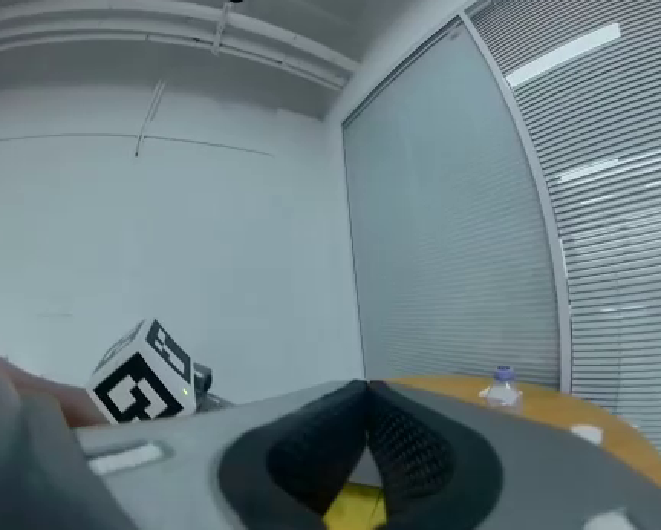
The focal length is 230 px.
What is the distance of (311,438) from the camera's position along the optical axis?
0.068 metres

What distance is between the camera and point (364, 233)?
1400 mm

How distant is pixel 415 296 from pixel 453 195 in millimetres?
501

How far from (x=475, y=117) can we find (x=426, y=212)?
47.7 cm

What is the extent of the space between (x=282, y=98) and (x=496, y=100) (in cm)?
174.6

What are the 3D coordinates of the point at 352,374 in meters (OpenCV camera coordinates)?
(0.132, 0.729, 1.449)

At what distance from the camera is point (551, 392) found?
0.436 meters

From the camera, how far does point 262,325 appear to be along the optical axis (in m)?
1.377

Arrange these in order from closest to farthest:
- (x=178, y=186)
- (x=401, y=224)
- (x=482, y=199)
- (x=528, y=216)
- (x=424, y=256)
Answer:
1. (x=528, y=216)
2. (x=482, y=199)
3. (x=424, y=256)
4. (x=401, y=224)
5. (x=178, y=186)

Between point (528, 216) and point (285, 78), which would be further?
point (285, 78)

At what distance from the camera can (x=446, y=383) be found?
71.7cm

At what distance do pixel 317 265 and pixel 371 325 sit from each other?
1.846 ft

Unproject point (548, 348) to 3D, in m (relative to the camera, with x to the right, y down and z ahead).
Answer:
(0.697, 0.279, 0.527)

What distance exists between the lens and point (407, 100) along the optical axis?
42.74 inches

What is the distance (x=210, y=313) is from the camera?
1.263 m

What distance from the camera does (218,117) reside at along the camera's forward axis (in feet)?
4.915

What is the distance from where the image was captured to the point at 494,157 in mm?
698

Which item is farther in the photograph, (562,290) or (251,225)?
(251,225)

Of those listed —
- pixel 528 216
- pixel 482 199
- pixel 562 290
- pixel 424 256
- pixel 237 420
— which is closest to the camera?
pixel 237 420

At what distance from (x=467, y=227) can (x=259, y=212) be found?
4.111 feet

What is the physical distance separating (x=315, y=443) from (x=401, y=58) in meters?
1.685

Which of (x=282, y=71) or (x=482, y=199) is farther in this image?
(x=282, y=71)

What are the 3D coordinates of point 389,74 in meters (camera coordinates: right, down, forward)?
(0.325, -1.199, 1.172)
